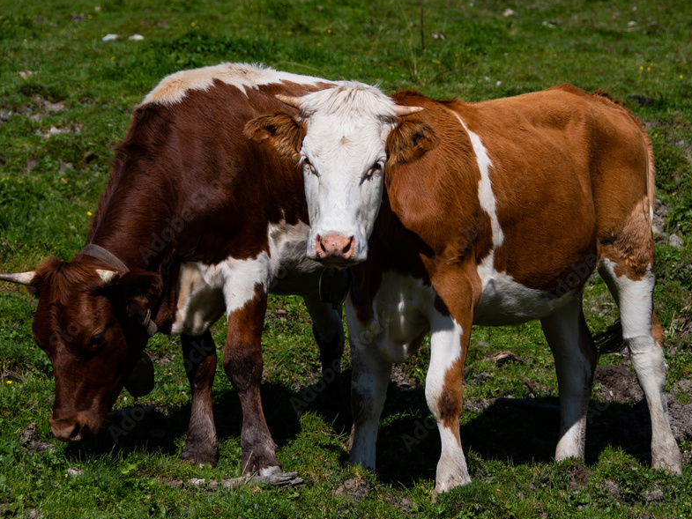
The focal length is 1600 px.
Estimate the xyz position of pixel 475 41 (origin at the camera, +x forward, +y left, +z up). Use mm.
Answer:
(31137, -2521, 4237)

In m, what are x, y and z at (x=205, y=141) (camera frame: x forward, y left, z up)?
(12.50, 1.09, 0.92)

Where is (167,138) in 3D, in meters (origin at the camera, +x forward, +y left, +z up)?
(12.41, 1.37, 0.93)

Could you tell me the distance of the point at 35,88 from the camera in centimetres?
2488

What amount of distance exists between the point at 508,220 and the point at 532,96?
269cm

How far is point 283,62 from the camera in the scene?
27.3 m

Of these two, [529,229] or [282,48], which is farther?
[282,48]

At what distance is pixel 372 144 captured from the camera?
10111mm

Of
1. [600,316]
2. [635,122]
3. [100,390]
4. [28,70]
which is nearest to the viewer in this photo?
[100,390]

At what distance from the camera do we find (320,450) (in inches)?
513

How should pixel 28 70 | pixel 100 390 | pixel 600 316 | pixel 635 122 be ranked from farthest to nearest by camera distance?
pixel 28 70 → pixel 600 316 → pixel 635 122 → pixel 100 390

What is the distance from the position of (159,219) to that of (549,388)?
542cm

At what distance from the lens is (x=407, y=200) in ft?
35.7

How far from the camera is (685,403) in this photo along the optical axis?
48.0ft

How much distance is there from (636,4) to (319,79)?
25559mm

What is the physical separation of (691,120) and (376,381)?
12.3 m

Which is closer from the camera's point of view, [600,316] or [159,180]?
[159,180]

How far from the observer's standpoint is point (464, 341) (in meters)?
11.0

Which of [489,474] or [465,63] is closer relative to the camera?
[489,474]

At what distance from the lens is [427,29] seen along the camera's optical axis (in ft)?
108

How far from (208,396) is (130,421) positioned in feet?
2.18

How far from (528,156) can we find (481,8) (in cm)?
2767

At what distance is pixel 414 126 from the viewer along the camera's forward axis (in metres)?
10.3
